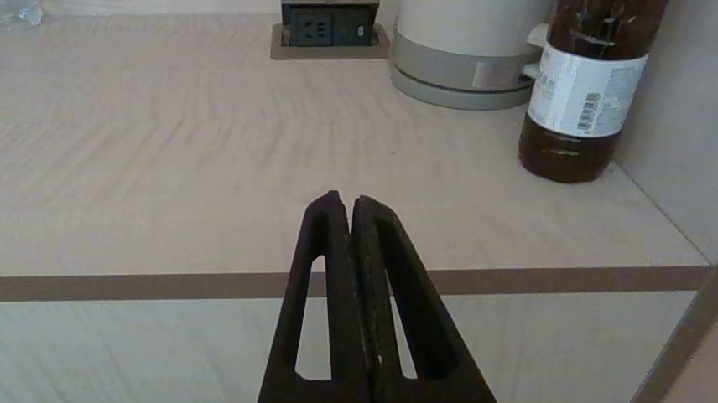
whether the kettle near (476, 16) is farther from the viewer than the spot at (10, 36)
Format: JSON
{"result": false}
depth from camera for the worktop near (107, 152)
Use mm. No need to be exact. Format: JSON
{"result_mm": 411}
From where the camera is, is the spot at (104, 152) the more distant one compared to the spot at (247, 98)? Format: JSON
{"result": false}
Relative to the spot at (616, 106), how far back does the spot at (132, 64) sit in mm? No need to be exact. Format: JSON
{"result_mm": 208}
I want to know how far the kettle near (476, 16) is from the worktop near (107, 152). Use mm. No need to be exact. Format: JSON
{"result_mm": 310}
Which is closest to the camera between the spot at (229, 161) and the spot at (680, 290)? Format: JSON
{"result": "spot at (680, 290)"}
